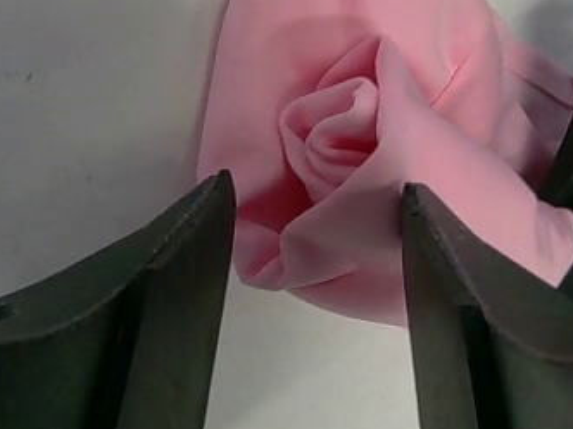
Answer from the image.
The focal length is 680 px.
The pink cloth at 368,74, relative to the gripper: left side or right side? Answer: right
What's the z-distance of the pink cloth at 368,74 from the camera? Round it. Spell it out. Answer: eighteen centimetres
